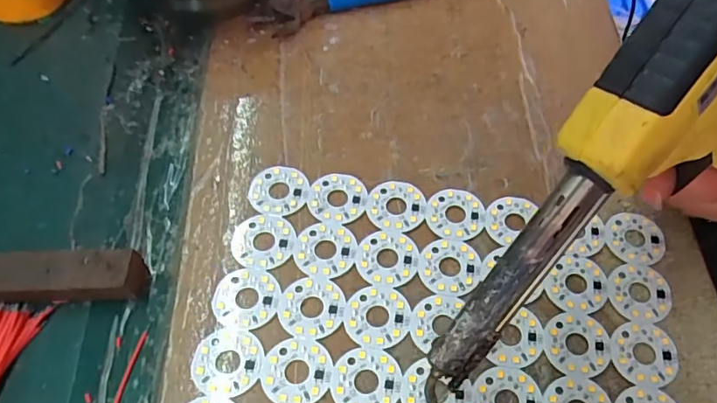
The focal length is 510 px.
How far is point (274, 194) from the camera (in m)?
0.26
